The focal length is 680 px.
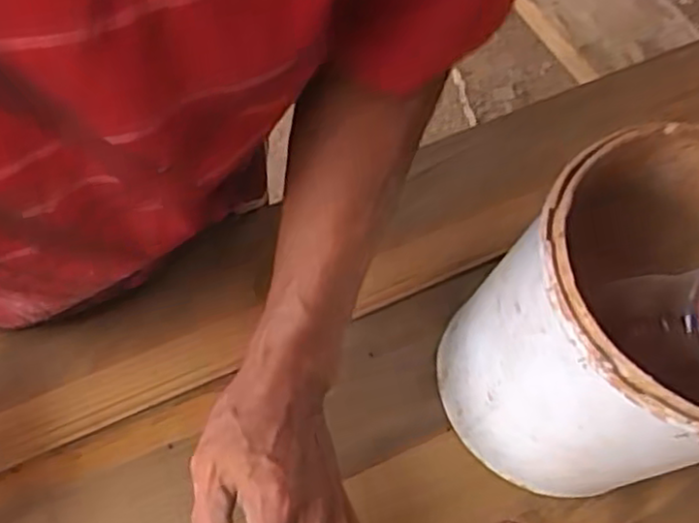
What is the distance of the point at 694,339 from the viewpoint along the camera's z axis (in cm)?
40.1

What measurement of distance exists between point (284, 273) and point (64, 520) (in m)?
0.23

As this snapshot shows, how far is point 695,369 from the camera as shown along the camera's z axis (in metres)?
0.41

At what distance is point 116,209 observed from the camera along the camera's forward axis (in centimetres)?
33.2

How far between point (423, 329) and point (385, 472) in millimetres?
120

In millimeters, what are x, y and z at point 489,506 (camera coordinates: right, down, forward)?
(98, 178, 490)

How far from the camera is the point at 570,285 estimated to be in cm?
36.6

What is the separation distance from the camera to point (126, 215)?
0.34 m

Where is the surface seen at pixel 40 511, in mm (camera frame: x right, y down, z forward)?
(-211, 170, 415)

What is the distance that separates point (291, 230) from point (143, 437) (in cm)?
19.1

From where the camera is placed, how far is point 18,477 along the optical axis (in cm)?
42.7

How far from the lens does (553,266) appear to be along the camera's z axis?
0.38 m

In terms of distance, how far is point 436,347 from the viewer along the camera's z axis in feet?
1.78

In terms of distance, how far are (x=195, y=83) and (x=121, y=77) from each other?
0.03 metres

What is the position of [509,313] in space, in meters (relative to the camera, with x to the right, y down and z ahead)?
(0.090, 0.034, 0.422)

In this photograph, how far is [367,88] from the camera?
37.3 centimetres
